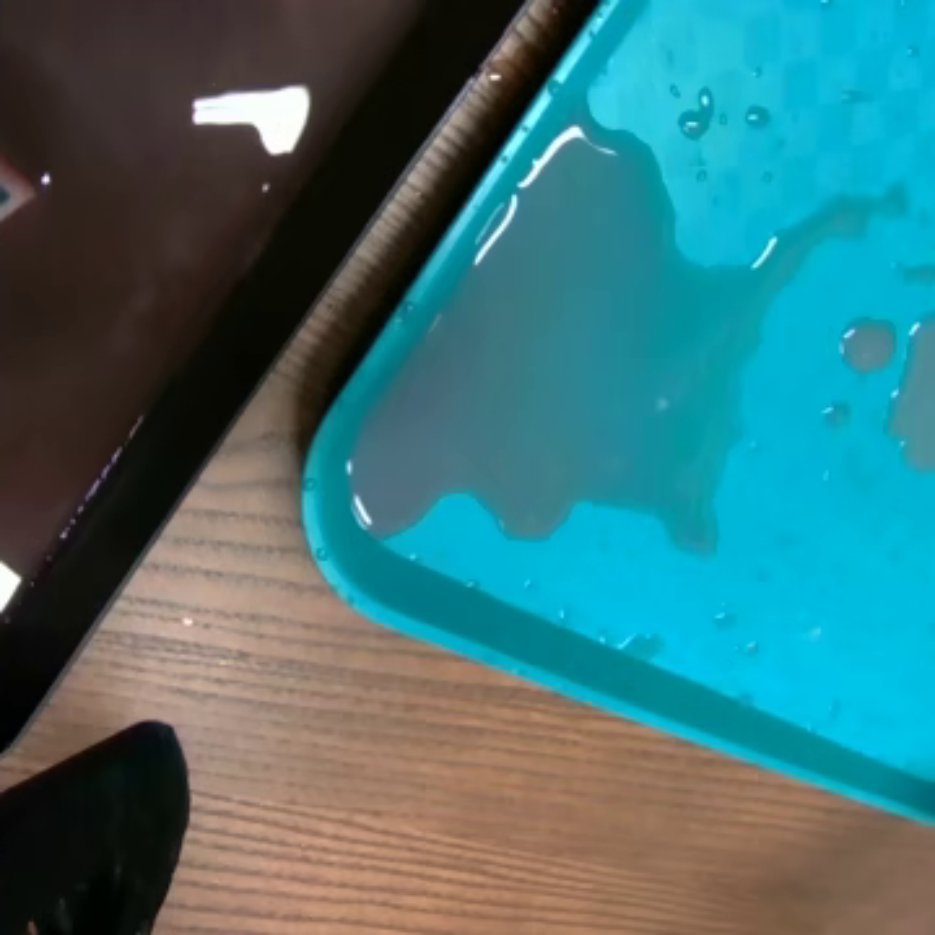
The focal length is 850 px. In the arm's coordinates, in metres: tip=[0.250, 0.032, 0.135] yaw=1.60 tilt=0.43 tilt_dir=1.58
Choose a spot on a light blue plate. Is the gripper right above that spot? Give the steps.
Light blue plate: pixel (889, 606)
Where the gripper would land: (355, 378)
Offset right in the picture ~ 0.205 m
Offset up in the picture ~ -0.132 m
Picture right, in the arm's axes = (cos(yaw), sin(yaw)) = (cos(1.60), sin(1.60)) = (-0.029, 1.000)
Picture up, in the arm's axes = (-sin(yaw), cos(yaw)) = (-1.000, -0.029)
Move = offset right * picture right + offset up * picture up = 0.205 * (-0.029, 1.000) + (-0.132) * (-1.000, -0.029) = (0.126, 0.209) m
New position = tip + move = (0.250, 0.032) + (0.126, 0.209) = (0.376, 0.241) m
Length of the move = sqrt(0.126**2 + 0.209**2) = 0.244 m
Lined up (within 0.02 m)? 0.244 >= 0.02, so no
